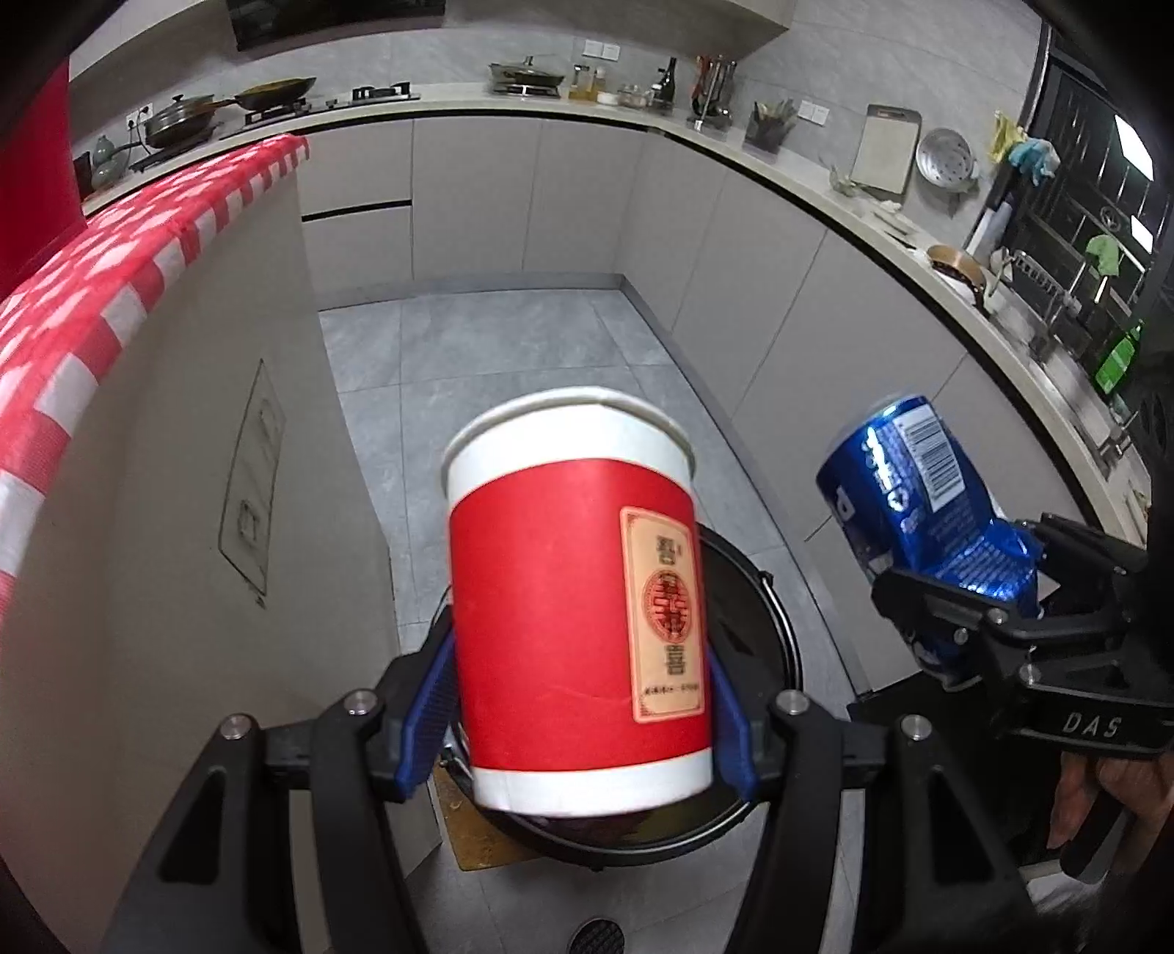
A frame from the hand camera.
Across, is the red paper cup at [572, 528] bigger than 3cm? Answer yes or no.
yes
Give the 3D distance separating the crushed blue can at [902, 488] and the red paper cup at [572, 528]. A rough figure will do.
12cm
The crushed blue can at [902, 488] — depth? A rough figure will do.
13cm
